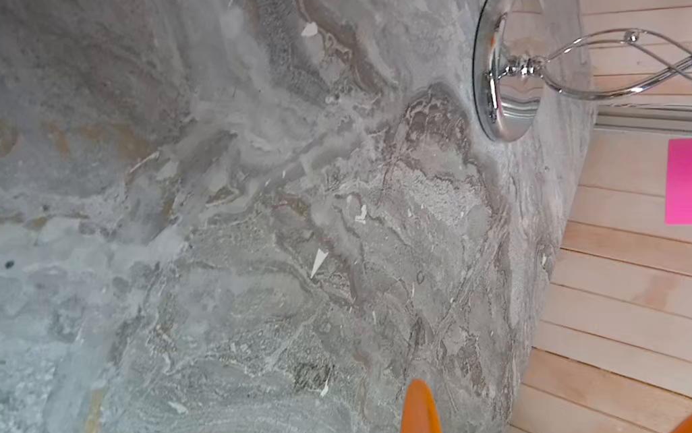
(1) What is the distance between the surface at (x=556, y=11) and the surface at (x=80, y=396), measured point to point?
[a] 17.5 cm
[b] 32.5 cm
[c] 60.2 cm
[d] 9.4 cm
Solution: [c] 60.2 cm
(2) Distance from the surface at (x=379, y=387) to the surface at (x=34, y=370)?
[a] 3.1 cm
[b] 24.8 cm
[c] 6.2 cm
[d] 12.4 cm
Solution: [b] 24.8 cm
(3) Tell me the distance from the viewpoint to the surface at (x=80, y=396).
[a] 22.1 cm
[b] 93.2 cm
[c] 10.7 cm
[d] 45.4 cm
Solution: [a] 22.1 cm
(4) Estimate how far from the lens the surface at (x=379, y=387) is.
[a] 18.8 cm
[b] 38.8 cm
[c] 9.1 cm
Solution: [b] 38.8 cm
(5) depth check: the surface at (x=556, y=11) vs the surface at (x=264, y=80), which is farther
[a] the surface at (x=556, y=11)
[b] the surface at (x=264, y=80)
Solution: [a] the surface at (x=556, y=11)
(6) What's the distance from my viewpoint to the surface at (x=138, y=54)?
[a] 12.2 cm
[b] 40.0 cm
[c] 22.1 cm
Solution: [c] 22.1 cm
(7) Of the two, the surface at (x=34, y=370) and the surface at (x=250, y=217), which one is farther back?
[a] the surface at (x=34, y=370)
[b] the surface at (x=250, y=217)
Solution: [b] the surface at (x=250, y=217)
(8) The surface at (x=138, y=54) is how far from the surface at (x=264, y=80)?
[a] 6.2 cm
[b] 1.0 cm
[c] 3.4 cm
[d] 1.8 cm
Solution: [a] 6.2 cm
